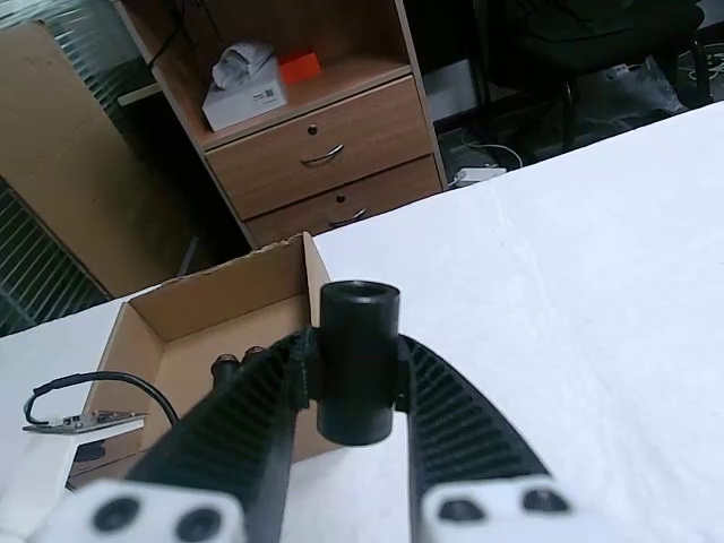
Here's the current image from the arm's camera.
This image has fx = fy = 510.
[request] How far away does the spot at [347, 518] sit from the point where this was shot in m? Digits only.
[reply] 0.244
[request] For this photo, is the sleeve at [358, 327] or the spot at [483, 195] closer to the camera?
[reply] sleeve at [358, 327]
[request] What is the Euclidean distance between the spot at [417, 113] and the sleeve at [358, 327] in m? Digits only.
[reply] 0.872
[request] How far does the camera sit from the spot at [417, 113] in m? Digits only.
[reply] 0.941
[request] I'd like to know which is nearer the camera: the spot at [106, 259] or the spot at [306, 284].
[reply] spot at [306, 284]
